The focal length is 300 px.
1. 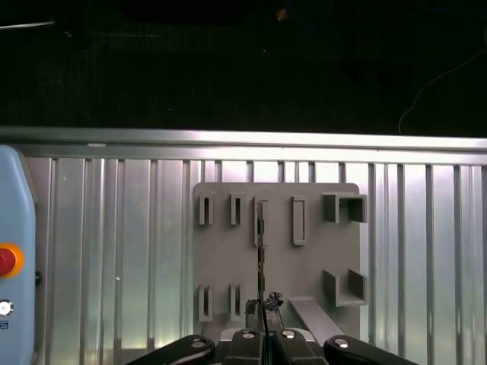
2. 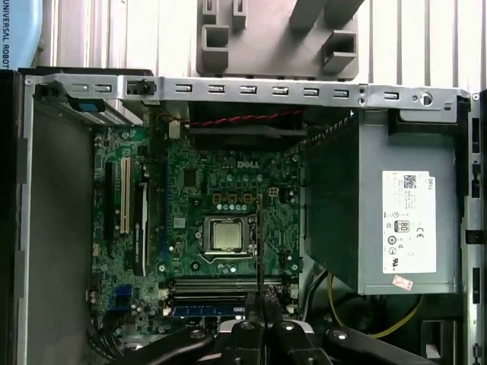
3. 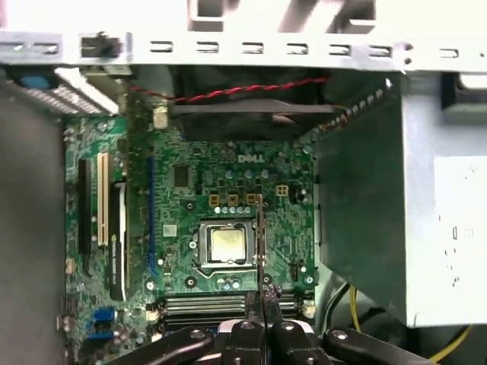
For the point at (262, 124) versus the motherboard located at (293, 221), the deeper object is the motherboard located at (293, 221).
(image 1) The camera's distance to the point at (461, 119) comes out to 127.0 cm.
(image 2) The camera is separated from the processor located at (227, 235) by 35.6 cm.
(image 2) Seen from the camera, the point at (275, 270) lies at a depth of 36.5 cm.
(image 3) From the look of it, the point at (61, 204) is 28.8 cm from the camera.
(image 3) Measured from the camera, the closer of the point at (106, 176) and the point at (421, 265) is the point at (421, 265).
